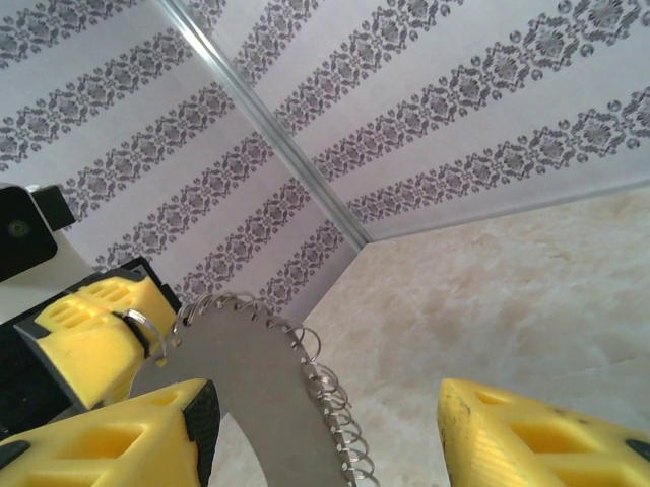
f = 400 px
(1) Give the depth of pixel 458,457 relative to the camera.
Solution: Roughly 0.080 meters
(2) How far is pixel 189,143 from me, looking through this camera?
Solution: Roughly 0.832 meters
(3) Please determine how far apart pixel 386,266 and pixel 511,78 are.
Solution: Roughly 0.398 meters
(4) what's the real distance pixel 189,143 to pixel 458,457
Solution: Roughly 0.854 meters
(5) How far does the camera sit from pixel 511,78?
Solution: Roughly 0.531 meters
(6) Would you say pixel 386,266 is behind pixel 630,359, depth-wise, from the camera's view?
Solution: Yes
